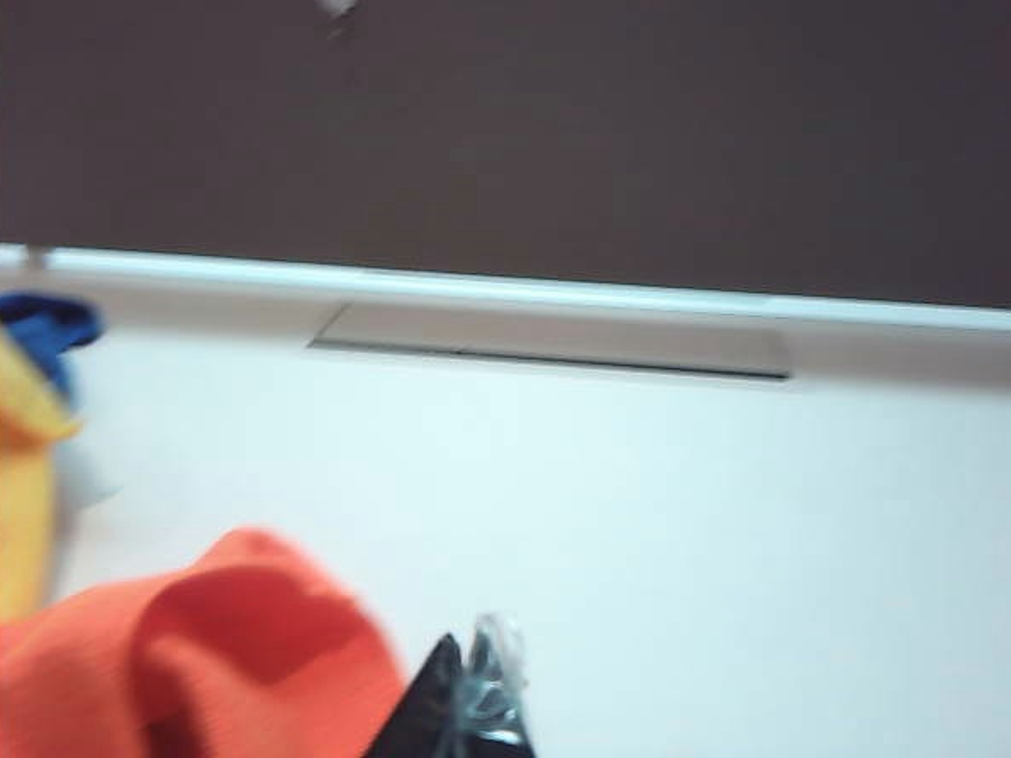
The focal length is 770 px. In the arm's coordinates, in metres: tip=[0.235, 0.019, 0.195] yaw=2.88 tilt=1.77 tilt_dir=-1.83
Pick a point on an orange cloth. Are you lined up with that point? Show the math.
Orange cloth: pixel (192, 655)
Where the gripper would land, going straight down: below the image
Gap right in the image ≈ -0.101 m
Gap up in the image ≈ 0.121 m
Image right, in the arm's axes = (cos(yaw), sin(yaw)) = (cos(2.88), sin(2.88)) = (-0.966, 0.259)
Image up, in the arm's axes = (-sin(yaw), cos(yaw)) = (-0.259, -0.966)
Move = gap right × image right + gap up × image up = -0.101 × (-0.966, 0.259) + 0.121 × (-0.259, -0.966) = (0.066, -0.143) m
Goal = tip + move = (0.235, 0.019) + (0.066, -0.143) = (0.301, -0.124) m
Length of the move = √(0.066² + (-0.143)²) = 0.157 m
Lined up (within 0.02 m)? 0.157 ≥ 0.02, so no
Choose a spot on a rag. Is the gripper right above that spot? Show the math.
Rag: pixel (19, 487)
Where the gripper would land, going straight down: below the image
Gap right in the image ≈ -0.233 m
Gap up in the image ≈ 0.235 m
Image right, in the arm's axes = (cos(yaw), sin(yaw)) = (cos(2.88), sin(2.88)) = (-0.966, 0.259)
Image up, in the arm's axes = (-sin(yaw), cos(yaw)) = (-0.259, -0.966)
Move = gap right × image right + gap up × image up = -0.233 × (-0.966, 0.259) + 0.235 × (-0.259, -0.966) = (0.164, -0.287) m
Goal = tip + move = (0.235, 0.019) + (0.164, -0.287) = (0.399, -0.268) m
Length of the move = √(0.164² + (-0.287)²) = 0.331 m
Lined up (within 0.02 m)? 0.331 ≥ 0.02, so no
